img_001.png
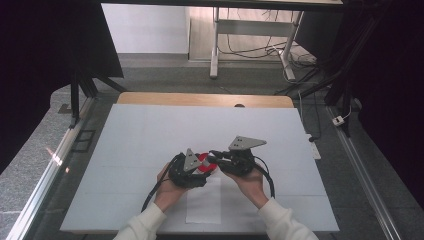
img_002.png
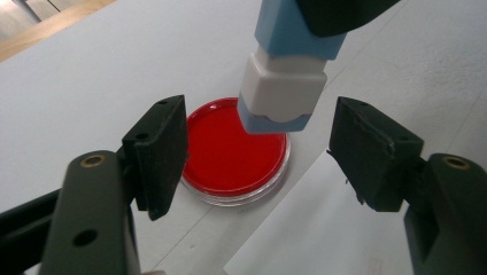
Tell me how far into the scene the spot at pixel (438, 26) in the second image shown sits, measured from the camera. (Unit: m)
around 0.230 metres
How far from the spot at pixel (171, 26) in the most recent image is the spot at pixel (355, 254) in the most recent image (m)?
around 0.270 metres
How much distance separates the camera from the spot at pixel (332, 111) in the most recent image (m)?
around 0.188 metres
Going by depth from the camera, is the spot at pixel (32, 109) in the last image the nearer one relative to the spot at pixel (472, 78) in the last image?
no
